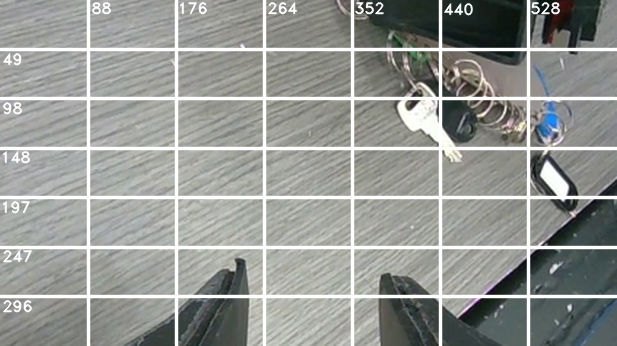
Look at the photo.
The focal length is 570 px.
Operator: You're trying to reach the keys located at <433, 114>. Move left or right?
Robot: Right.
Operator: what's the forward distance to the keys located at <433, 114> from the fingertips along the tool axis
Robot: Approximately 16.6 cm.
